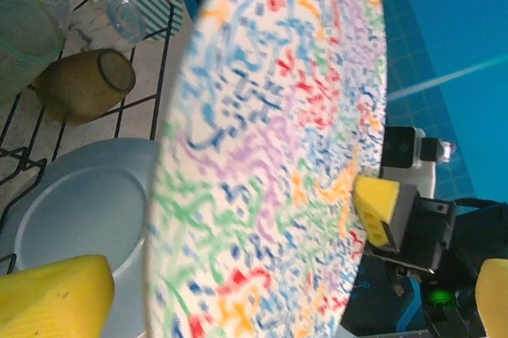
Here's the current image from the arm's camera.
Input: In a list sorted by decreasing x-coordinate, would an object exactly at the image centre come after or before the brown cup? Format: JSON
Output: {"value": "before"}
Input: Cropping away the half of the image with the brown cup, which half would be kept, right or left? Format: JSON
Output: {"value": "right"}
